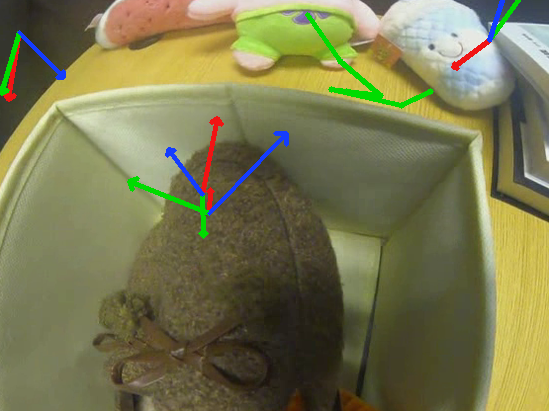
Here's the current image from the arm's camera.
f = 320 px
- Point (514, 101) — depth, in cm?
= 25.8
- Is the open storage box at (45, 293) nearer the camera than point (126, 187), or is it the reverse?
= open storage box at (45, 293)
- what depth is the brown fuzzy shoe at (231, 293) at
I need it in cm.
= 11.7
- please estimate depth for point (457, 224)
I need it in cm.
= 10.6
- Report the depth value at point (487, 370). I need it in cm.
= 6.6
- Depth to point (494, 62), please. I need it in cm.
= 23.7
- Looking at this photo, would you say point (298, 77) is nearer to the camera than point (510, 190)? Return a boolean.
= false
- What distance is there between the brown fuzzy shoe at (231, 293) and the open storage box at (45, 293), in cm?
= 10.1
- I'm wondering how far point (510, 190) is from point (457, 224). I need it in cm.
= 21.1
